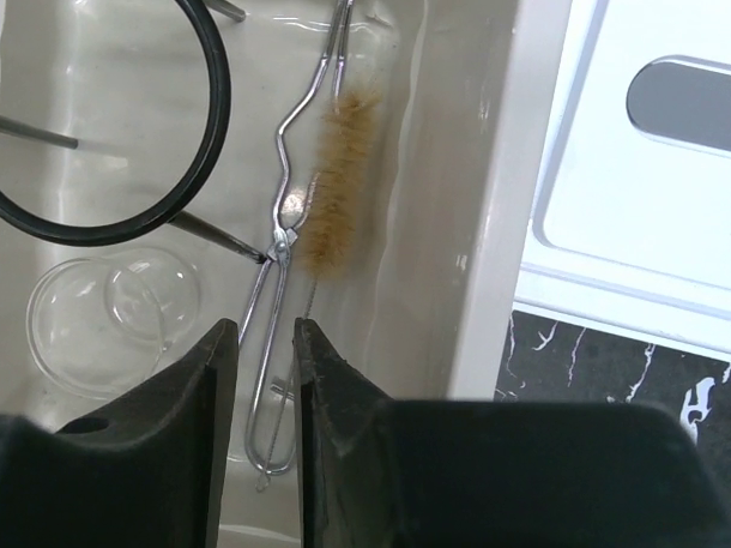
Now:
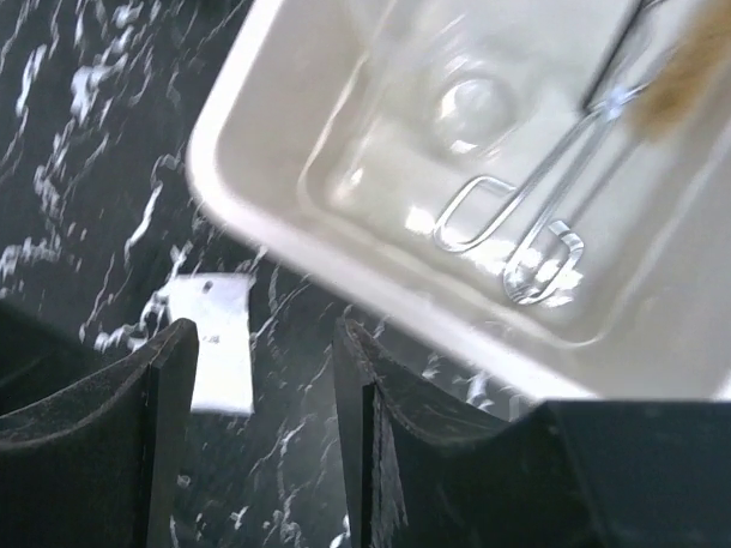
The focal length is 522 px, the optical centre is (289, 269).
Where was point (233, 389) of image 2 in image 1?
out of view
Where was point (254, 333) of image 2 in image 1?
out of view
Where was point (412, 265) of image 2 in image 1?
hidden
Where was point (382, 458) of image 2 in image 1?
on the gripper
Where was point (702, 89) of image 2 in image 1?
[353, 221]
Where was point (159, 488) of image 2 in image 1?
on the gripper
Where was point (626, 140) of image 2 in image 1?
[306, 285]
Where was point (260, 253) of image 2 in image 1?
out of view
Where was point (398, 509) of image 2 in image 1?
on the gripper
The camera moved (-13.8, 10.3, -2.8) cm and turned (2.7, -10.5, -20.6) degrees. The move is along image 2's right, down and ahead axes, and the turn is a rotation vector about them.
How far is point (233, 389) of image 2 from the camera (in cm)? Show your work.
In image 1: out of view, so can't triangulate
Depth by eye ≈ 35.7 cm
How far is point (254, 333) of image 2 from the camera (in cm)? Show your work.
In image 1: out of view, so can't triangulate
Depth by eye ≈ 35.5 cm
